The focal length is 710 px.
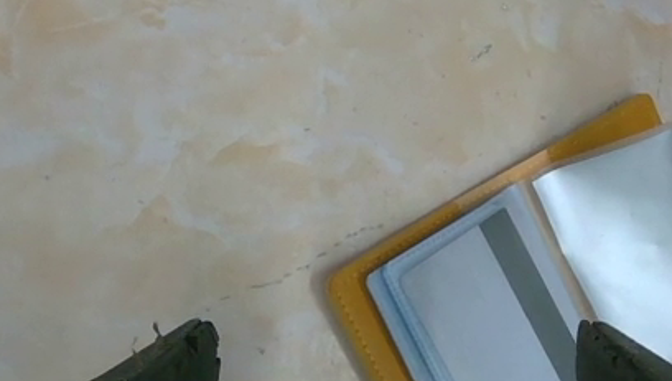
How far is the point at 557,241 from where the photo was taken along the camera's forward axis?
0.844ft

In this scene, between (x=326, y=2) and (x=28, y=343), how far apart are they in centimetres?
13.9

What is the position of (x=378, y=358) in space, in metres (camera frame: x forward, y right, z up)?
(0.222, 0.014, -0.053)

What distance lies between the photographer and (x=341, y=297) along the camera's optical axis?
0.220 m

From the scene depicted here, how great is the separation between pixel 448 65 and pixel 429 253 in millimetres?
70

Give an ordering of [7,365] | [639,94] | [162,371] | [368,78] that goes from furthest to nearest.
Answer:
[639,94], [368,78], [7,365], [162,371]

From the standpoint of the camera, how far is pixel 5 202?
200mm

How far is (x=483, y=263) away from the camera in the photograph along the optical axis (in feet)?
0.774

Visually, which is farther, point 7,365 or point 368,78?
point 368,78

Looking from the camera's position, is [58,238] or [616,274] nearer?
[58,238]

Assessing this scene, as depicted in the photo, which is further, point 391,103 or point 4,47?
point 391,103

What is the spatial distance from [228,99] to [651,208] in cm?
15.0

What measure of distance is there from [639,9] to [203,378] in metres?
0.244

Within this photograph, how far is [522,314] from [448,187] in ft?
0.167

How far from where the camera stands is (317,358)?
0.223 meters

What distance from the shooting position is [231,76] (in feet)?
0.747

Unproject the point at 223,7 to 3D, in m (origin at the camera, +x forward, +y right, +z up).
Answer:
(0.230, -0.035, 0.057)

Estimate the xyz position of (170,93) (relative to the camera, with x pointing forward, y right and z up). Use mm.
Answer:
(220, -49, 29)

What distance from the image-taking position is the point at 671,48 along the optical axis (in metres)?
0.296

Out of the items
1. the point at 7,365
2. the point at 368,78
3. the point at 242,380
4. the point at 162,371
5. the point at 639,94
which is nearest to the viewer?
the point at 162,371

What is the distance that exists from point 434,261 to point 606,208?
0.070 m

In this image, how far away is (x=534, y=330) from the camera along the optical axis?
0.239 meters

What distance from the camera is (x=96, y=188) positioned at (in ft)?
0.685
